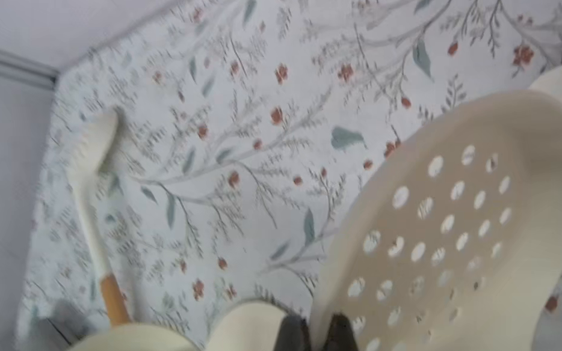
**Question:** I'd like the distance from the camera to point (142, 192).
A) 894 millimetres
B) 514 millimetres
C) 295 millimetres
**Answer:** B

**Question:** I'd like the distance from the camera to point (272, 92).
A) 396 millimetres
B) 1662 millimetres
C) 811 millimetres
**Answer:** A

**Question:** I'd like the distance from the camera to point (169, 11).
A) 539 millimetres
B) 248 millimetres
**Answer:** A

